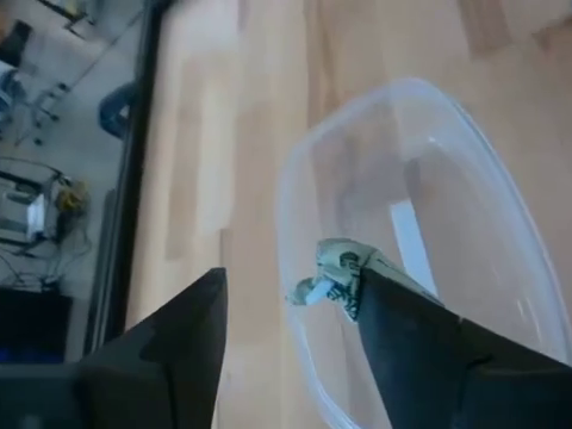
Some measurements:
left or right to line up w/ the tub at (433,227)? Reply in plain English. Answer: The answer is right.
How far forward, along the gripper's axis, is the tub at (433,227) from the tips of the jaws? Reply in plain English. Answer: Something like 7.2 centimeters.
